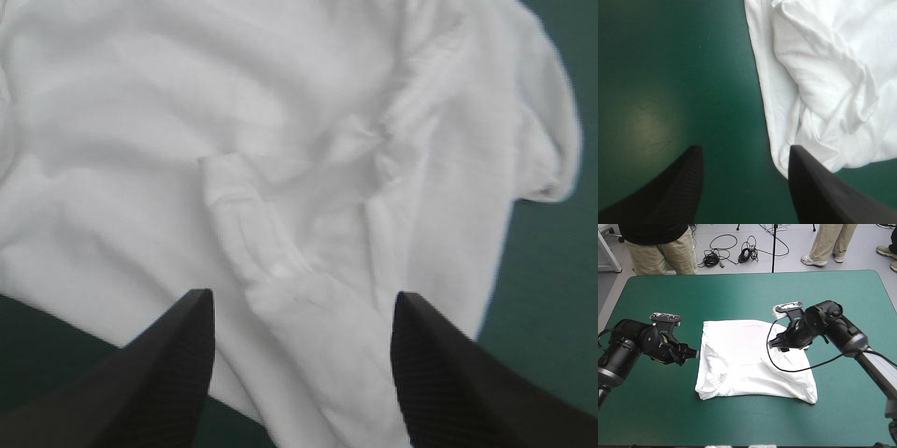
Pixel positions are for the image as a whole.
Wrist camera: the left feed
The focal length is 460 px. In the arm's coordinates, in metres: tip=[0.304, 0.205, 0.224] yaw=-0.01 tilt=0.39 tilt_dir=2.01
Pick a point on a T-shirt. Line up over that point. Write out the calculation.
T-shirt: at (279, 168)
Going straight down, the gripper lands at: (340, 260)
Offset right in the picture ≈ -0.035 m
Offset up in the picture ≈ 0.050 m
Picture right, in the arm's axes = (cos(yaw), sin(yaw)) = (cos(-0.01), sin(-0.01)) = (1.000, -0.010)
Picture up, in the arm's axes = (-sin(yaw), cos(yaw)) = (0.010, 1.000)
Move = offset right × picture right + offset up × picture up = -0.035 × (1.000, -0.010) + 0.050 × (0.010, 1.000) = (-0.035, 0.050) m
Goal = tip + move = (0.304, 0.205) + (-0.035, 0.050) = (0.269, 0.255) m
Length of the move = √((-0.035)² + 0.050²) = 0.061 m
Lined up to begin with (within 0.02 m)? 0.061 ≥ 0.02, so no
